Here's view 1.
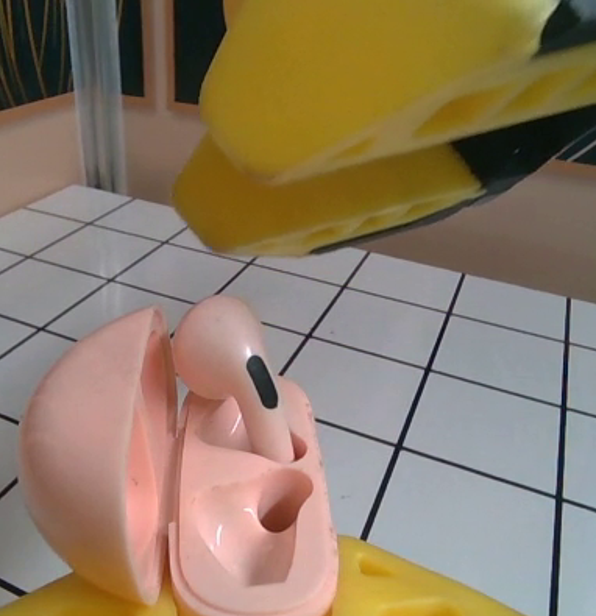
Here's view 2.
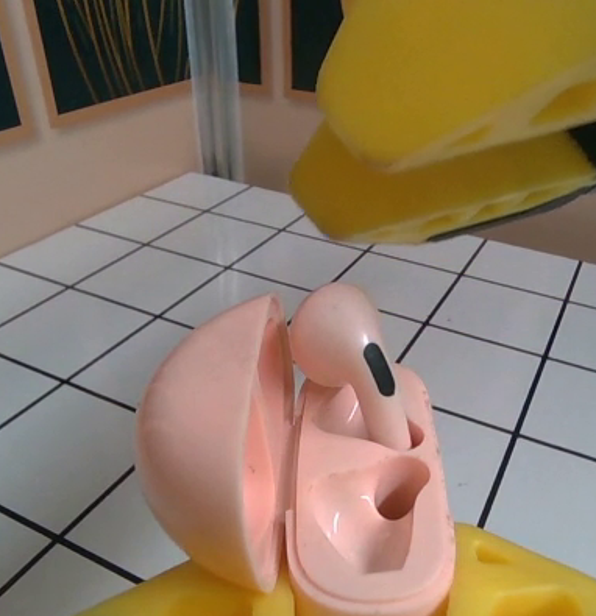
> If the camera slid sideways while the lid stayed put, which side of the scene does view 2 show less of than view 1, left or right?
Right
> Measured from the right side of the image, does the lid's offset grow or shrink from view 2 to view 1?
Grow
